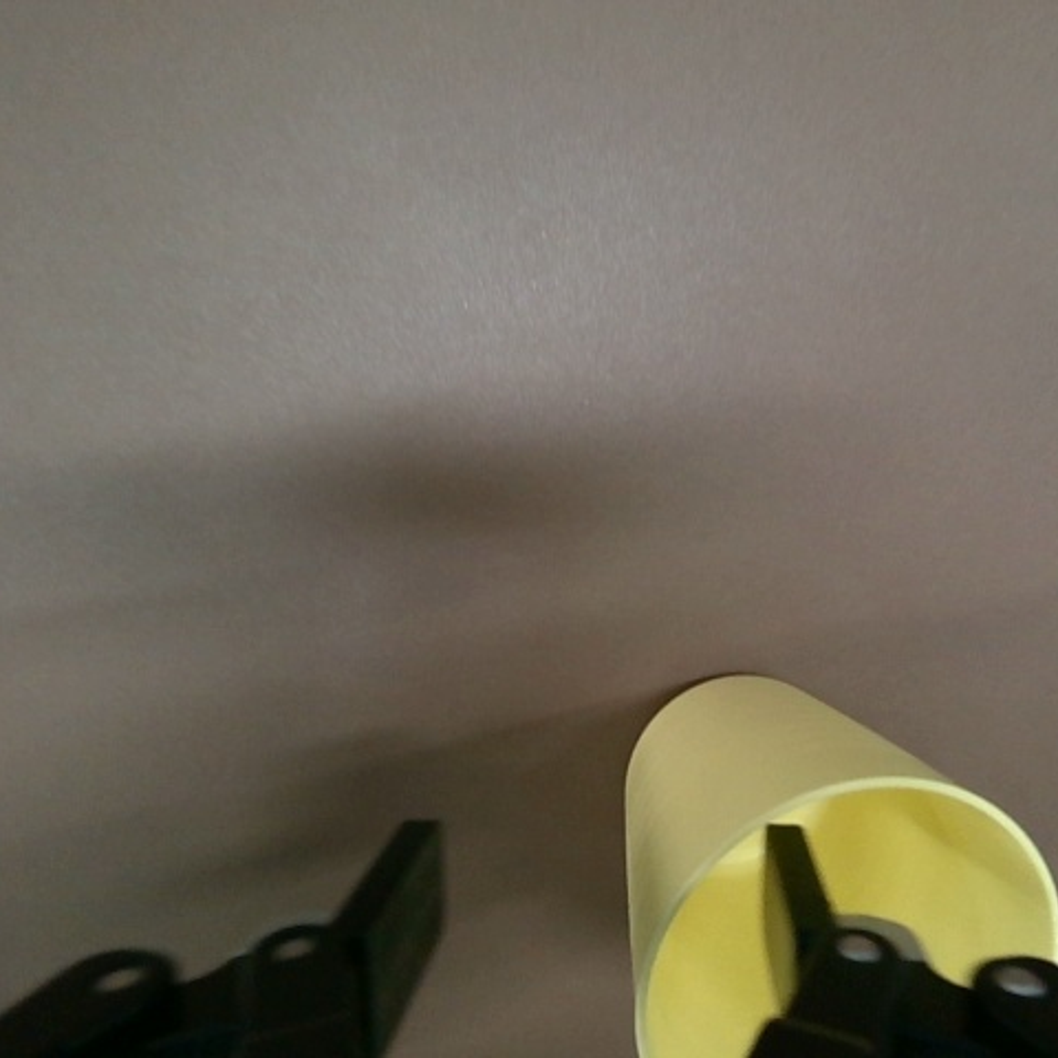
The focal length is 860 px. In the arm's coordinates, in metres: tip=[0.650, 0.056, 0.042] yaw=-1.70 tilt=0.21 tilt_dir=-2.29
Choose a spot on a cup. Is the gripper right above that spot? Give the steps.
Cup: at (761, 774)
Going straight down, the gripper lands at: (577, 737)
Error right in the picture ≈ 0.029 m
Error up in the picture ≈ 0.020 m (measured parallel to the ground, though from here the point appears below the landing spot)
Picture right, in the arm's axes = (cos(yaw), sin(yaw)) = (cos(-1.70), sin(-1.70)) = (-0.129, -0.992)
Picture up, in the arm's axes = (-sin(yaw), cos(yaw)) = (0.992, -0.129)
Move = error right × picture right + error up × picture up = 0.029 × (-0.129, -0.992) + 0.020 × (0.992, -0.129) = (0.016, -0.031) m
Target = tip + move = (0.650, 0.056) + (0.016, -0.031) = (0.666, 0.025) m
Distance to move = √(0.016² + (-0.031)²) = 0.035 m
Lined up (within 0.02 m)? 0.035 ≥ 0.02, so no
